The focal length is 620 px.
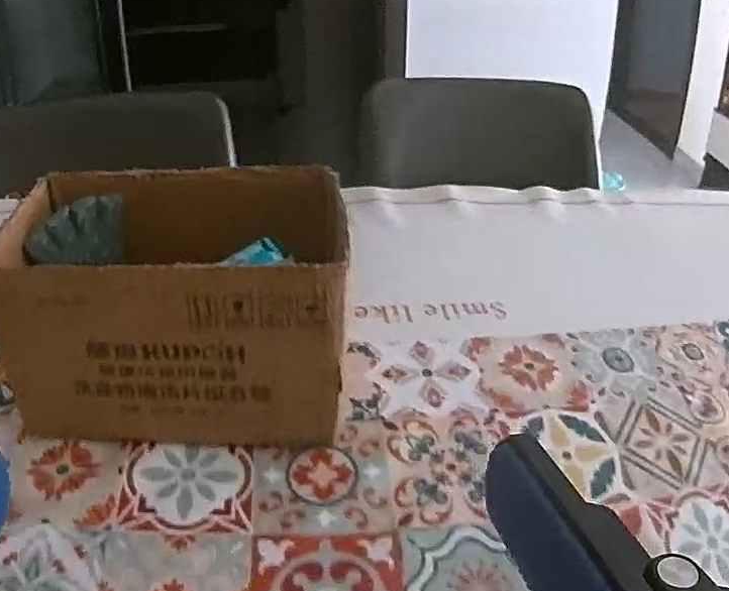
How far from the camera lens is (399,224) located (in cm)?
71.1

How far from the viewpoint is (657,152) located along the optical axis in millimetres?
3053

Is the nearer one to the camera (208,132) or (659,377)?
(659,377)

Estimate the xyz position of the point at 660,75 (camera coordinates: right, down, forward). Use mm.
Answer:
(1713, -1182, 3063)

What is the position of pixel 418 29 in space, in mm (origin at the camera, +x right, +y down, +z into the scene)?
(154, -656, 1456)

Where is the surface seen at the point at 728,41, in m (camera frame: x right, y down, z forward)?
(1.735, -1.105, 2.342)

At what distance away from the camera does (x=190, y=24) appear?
64.71 inches

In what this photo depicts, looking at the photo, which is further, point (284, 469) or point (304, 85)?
point (304, 85)

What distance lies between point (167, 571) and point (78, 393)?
0.136m

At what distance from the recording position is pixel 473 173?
2.814ft

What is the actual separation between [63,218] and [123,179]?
6.0cm

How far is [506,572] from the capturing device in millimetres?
363

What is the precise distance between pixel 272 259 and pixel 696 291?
485mm

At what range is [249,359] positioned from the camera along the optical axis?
37.9 centimetres

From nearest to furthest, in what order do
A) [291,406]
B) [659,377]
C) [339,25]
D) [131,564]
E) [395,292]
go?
[131,564] < [291,406] < [659,377] < [395,292] < [339,25]

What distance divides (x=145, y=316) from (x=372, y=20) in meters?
1.508

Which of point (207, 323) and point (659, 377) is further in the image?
point (659, 377)

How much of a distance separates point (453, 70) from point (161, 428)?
4.460 ft

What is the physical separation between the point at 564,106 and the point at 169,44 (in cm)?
127.2

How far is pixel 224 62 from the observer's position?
173.5 cm

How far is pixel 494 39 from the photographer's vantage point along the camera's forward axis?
58.79 inches

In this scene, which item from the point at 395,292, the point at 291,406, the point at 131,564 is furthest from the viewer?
the point at 395,292

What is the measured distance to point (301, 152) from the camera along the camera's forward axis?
1.867 metres
